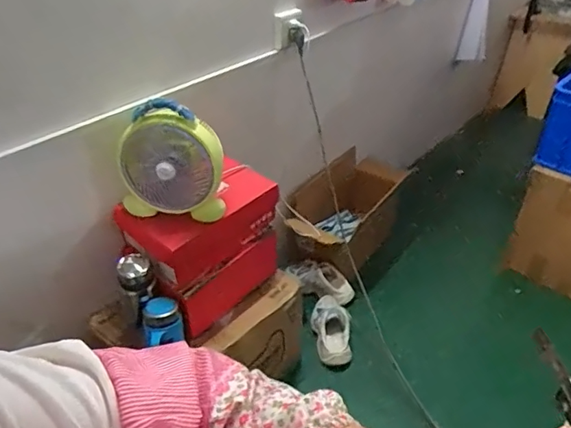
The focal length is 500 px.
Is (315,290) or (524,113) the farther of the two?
(524,113)

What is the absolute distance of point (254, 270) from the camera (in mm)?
1248

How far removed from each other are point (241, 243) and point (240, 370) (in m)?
0.82

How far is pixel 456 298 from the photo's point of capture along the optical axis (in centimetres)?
173.2

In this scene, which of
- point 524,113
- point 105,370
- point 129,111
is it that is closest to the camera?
point 105,370

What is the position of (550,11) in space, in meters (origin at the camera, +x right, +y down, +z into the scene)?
(1.172, -0.896, 2.219)

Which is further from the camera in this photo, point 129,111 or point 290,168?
point 290,168

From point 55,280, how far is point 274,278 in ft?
1.77

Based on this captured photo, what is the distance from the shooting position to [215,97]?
1450 millimetres

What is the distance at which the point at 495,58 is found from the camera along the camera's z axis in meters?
2.56

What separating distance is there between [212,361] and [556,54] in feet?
8.19

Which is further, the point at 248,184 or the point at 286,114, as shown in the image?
the point at 286,114

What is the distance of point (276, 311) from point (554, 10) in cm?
193.3

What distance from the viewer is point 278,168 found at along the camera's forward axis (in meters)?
1.68

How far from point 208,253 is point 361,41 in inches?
36.25

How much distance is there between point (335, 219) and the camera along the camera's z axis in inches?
70.19

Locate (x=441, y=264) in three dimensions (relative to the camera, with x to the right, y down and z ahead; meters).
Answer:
(0.548, 0.177, 1.760)

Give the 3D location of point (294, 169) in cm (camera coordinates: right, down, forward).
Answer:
(3.1, -15.0, 168.0)

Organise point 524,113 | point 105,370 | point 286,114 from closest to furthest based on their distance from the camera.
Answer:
point 105,370, point 286,114, point 524,113

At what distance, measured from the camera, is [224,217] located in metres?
1.11

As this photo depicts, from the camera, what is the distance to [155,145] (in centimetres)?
104.4

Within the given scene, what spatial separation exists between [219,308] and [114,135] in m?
0.46

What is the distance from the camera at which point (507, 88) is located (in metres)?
2.49
